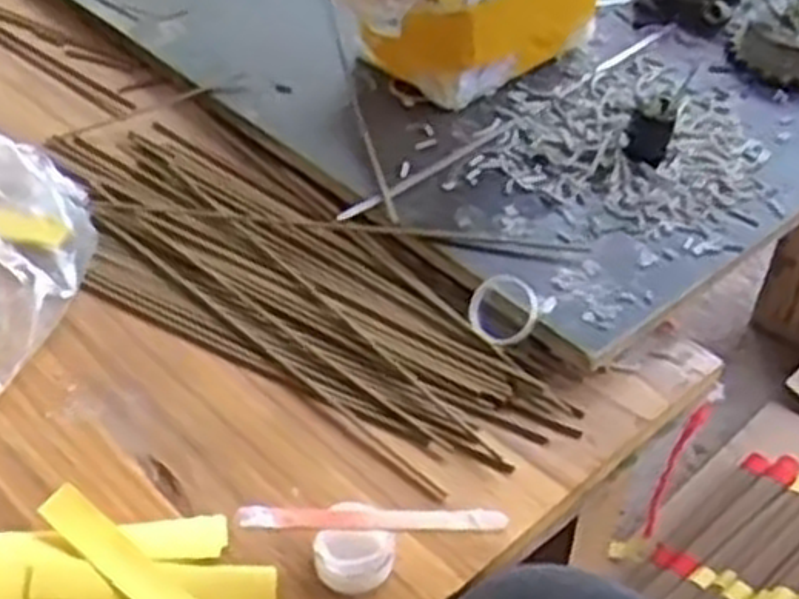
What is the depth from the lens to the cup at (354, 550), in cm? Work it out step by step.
Opposite edges: (354, 501), (354, 596)
Actual size parallel to the image plane ~ 4.4 cm
Size in pixels = 596 - 501 = 95 px
Focal length ~ 1140 px
Depth = focal length * actual size / size in pixels = 1140 * 4.4 / 95 = 52.8 cm
